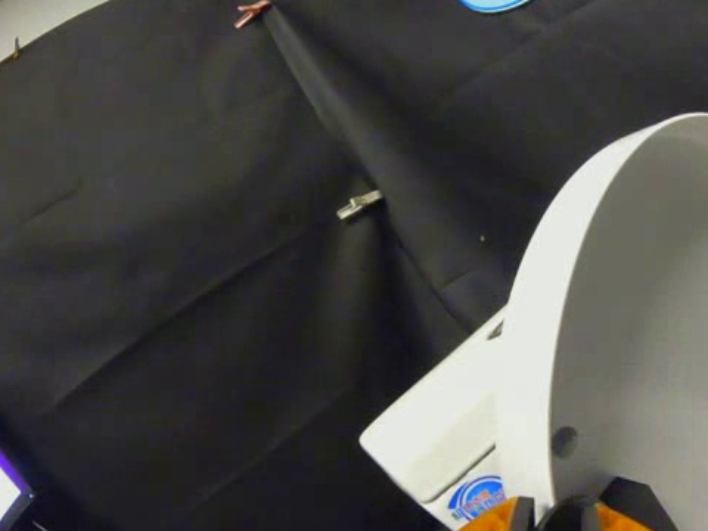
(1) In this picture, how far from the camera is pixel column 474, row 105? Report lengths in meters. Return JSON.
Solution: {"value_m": 0.878}
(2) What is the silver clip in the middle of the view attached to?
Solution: The black cloth
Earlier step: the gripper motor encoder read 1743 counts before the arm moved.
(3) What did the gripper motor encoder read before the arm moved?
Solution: 1743 counts
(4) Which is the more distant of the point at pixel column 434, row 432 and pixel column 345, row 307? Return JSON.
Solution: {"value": "pixel column 345, row 307"}
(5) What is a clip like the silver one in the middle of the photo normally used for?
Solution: It is used to pinch and hold fabric or other thin things in place.
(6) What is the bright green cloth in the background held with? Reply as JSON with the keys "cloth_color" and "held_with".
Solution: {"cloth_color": "black, not bright green", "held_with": "clips"}
